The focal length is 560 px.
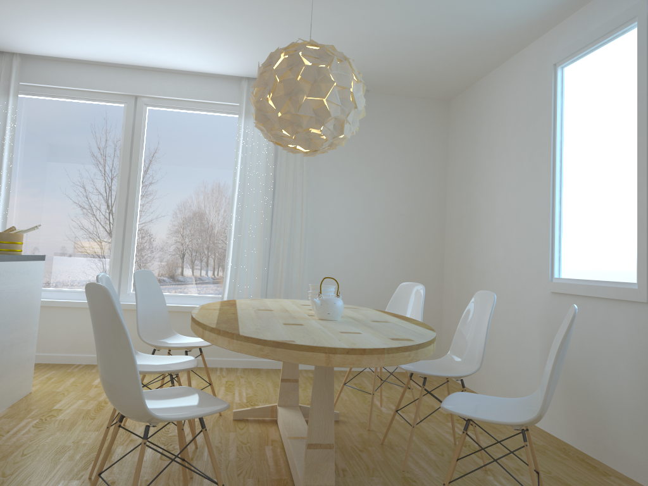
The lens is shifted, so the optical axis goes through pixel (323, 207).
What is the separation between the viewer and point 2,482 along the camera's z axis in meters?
2.39

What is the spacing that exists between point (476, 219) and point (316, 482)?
122 inches

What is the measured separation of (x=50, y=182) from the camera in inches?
201

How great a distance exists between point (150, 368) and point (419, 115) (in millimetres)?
3818

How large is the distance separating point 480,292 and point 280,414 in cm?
138

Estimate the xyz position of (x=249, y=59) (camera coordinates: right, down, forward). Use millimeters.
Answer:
(-640, -1272, 4817)

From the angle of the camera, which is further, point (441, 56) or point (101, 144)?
point (101, 144)

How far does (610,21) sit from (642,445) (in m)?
2.28

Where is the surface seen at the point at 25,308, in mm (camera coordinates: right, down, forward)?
(-1957, 661, 3674)

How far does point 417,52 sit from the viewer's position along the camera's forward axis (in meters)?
4.44

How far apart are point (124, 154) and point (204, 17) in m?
1.77

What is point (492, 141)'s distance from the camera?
4.69m

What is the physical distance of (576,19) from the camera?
3610 millimetres

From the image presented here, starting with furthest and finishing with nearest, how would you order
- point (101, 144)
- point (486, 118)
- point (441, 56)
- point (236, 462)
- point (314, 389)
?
point (101, 144) → point (486, 118) → point (441, 56) → point (236, 462) → point (314, 389)

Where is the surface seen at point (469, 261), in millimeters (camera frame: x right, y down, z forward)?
(1291, 478, 4957)

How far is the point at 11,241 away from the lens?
3.64 m

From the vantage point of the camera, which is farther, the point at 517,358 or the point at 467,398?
the point at 517,358

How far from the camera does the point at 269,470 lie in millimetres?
2694

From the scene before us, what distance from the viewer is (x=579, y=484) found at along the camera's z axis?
8.97ft

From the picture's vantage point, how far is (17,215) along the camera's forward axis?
16.5 ft

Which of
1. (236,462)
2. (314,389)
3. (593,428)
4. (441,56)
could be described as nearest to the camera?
(314,389)

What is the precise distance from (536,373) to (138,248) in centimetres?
352

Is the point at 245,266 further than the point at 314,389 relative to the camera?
Yes
